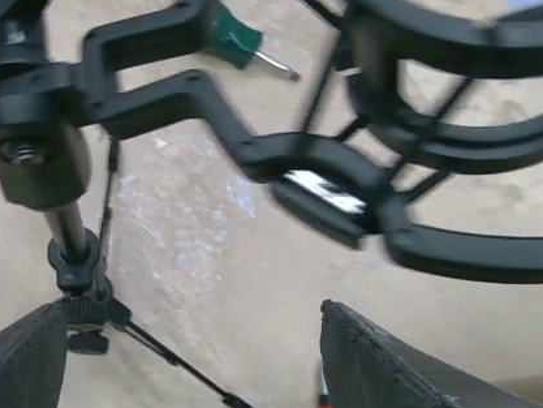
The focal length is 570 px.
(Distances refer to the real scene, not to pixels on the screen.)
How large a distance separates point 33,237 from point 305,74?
0.23 m

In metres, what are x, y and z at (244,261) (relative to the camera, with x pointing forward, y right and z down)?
(0.374, -0.019, 0.038)

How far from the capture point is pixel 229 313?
0.36 metres

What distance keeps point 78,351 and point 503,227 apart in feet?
1.01

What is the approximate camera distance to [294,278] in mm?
379

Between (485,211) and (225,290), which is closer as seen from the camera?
(225,290)

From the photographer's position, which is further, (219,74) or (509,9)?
(509,9)

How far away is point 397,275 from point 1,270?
261 mm

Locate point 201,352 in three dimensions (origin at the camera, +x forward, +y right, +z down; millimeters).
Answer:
(347, -44, 93)

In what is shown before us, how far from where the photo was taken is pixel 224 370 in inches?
13.67

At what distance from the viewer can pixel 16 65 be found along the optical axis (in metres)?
0.10

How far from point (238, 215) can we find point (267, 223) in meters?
0.02

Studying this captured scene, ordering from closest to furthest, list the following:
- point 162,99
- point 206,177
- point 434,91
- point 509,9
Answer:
point 162,99 < point 206,177 < point 434,91 < point 509,9

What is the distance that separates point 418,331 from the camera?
15.25 inches

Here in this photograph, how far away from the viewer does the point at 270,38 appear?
0.44 m

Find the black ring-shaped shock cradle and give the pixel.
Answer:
(478, 44)

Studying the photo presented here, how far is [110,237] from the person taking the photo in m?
0.36

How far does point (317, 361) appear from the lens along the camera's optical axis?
1.193 ft
